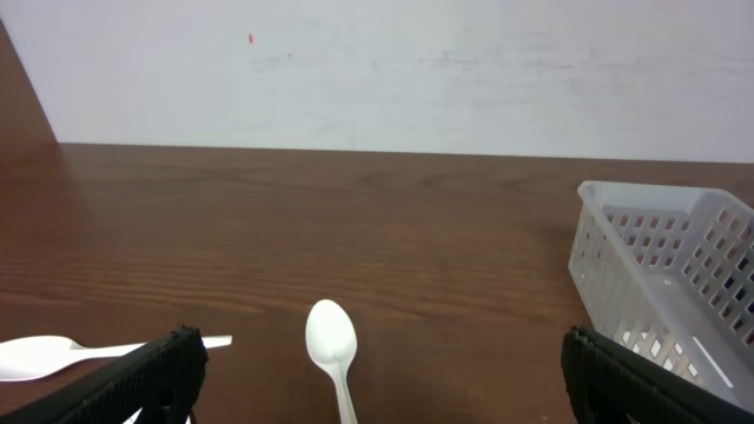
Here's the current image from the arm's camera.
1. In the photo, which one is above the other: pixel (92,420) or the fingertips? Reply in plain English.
The fingertips appear above pixel (92,420) in the photo.
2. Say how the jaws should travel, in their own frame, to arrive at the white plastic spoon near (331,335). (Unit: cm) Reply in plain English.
In gripper coordinates, the offset from the fingertips to the white plastic spoon near (331,335) is 3.7cm to the left, 13.9cm down and 14.9cm forward.
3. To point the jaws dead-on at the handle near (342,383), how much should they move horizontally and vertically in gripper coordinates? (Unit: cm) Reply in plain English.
The alignment correction needed for the handle near (342,383) in the tool frame is 2.6cm to the left and 14.8cm down.
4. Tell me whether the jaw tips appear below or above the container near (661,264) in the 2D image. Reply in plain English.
The jaw tips appear below the container near (661,264) in the 2D image.
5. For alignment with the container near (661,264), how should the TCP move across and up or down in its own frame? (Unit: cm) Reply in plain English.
Aligning the claw with the container near (661,264) in the gripper's own frame takes 26.1cm to the right and 12.6cm down.
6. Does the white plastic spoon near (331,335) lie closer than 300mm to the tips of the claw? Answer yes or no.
yes
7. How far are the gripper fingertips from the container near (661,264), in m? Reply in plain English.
The separation between the fingertips and the container near (661,264) measures 0.368m.
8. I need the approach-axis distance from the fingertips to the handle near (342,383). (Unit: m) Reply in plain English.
Ignoring sideways offset, the handle near (342,383) is ahead of the fingertips along the tool axis by 0.113m.
